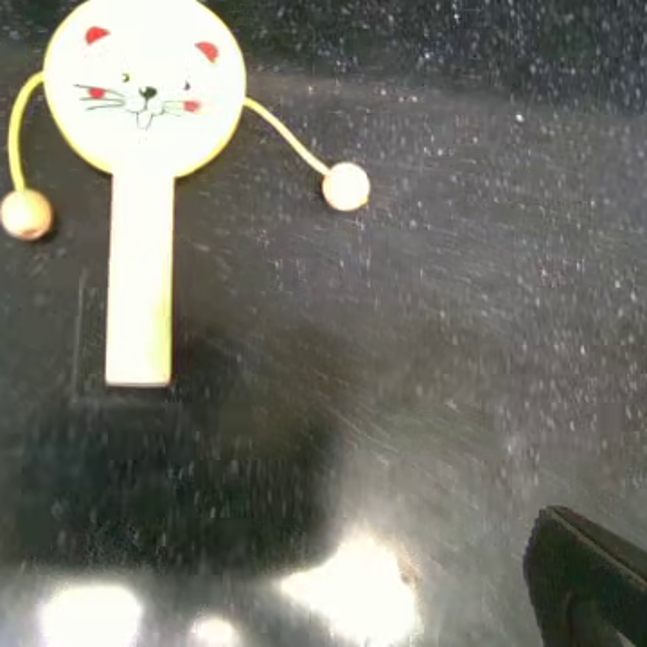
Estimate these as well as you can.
Should someone behind the camera, looking the same way, grab the wooden handle with their right or left hand if they want to reach across their body?
a) left
b) right
=> b) right
Which side of the photo is the wooden rattle drum not on, right or left?
a) left
b) right
=> b) right
Starting at the middle of the photo, does the path to the wooden handle head away from or towards the left border?
a) towards
b) away from
=> a) towards
Scanning sideways across the image, starting from which edge, left or right, would the wooden rattle drum turn up later?
a) right
b) left
=> a) right
